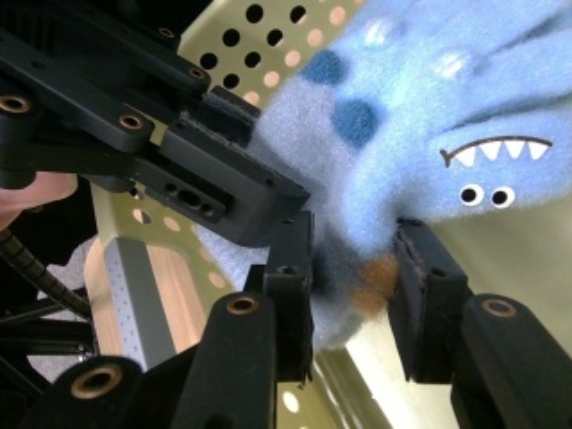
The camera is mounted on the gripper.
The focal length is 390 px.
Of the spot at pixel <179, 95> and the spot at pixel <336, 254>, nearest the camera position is the spot at pixel <336, 254>.
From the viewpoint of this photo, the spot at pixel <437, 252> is 0.075 m away.
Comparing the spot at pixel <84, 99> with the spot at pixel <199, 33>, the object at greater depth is the spot at pixel <199, 33>.
